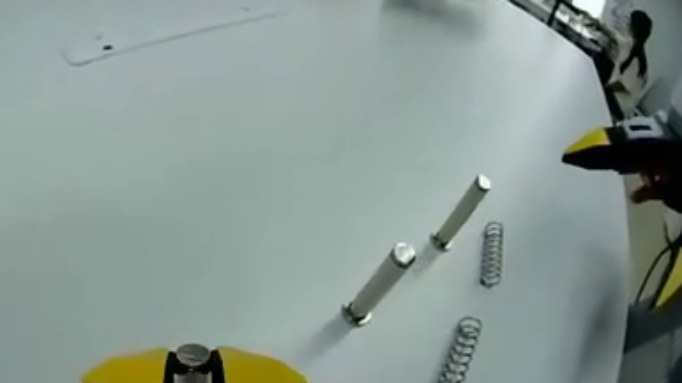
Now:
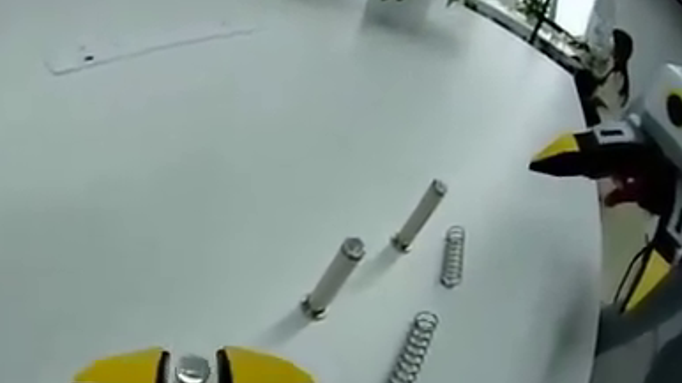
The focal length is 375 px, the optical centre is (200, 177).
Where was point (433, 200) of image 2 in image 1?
[476, 197]
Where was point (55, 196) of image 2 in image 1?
[77, 199]
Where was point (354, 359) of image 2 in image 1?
[396, 367]
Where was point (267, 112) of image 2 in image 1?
[297, 101]
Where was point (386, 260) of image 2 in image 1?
[425, 259]
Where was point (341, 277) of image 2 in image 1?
[388, 284]
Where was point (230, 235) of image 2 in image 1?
[266, 237]
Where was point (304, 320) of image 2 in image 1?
[346, 327]
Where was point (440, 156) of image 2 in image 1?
[470, 147]
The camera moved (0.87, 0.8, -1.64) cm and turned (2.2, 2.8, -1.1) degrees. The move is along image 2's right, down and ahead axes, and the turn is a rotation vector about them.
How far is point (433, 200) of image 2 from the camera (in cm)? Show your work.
In image 1: (476, 197)
Lens distortion: too large to triangulate
Depth by eye ≈ 20.0 cm
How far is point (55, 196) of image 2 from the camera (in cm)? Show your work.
In image 1: (77, 199)
Lens distortion: too large to triangulate
Depth by eye ≈ 24.4 cm
